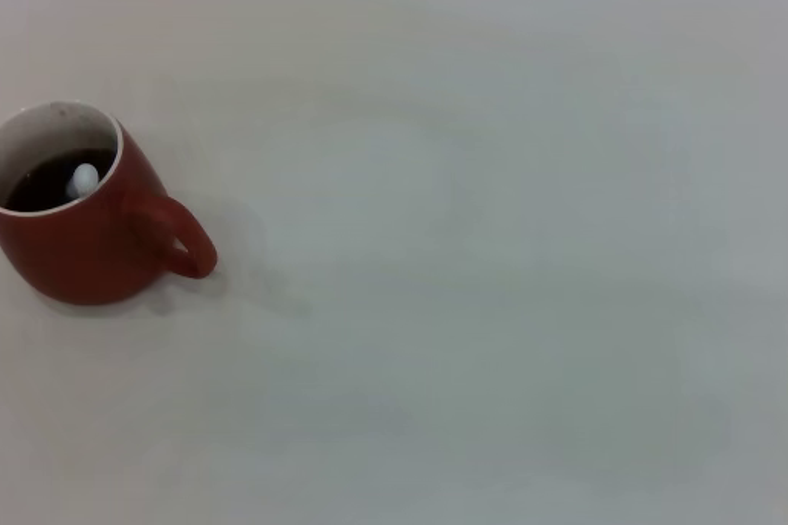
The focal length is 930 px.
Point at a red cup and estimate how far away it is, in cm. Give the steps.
Pixel: (71, 208)
Edge pixels: (17, 269), (150, 164)
Size in the image = √((150 − 17)² + (269 − 164)²) = 169 px
Actual size ≈ 9.7 cm
Depth = focal length × actual size / size in the image = 930 × 9.7 / 169 = 53.4 cm
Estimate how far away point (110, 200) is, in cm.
50.4
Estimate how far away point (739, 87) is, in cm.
64.6
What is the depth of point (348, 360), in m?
0.537
